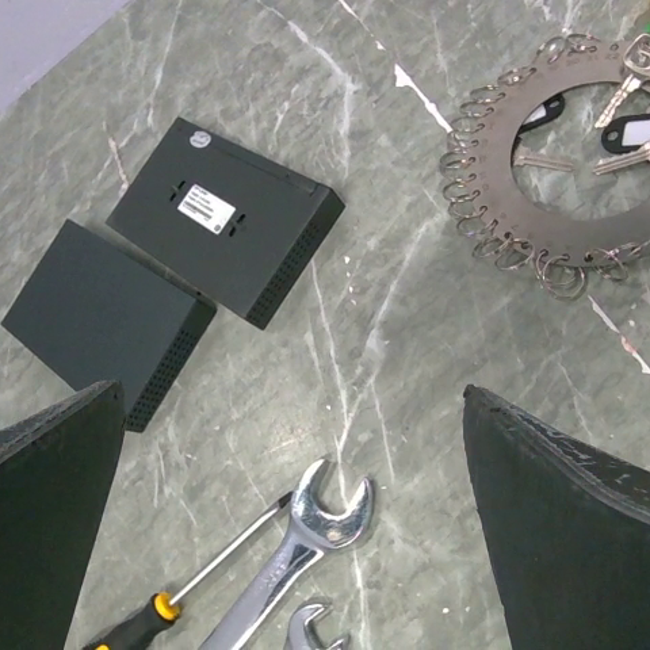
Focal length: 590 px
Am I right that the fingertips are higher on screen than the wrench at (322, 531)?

yes

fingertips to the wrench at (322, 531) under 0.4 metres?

yes

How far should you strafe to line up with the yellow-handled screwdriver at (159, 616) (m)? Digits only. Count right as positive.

-0.085

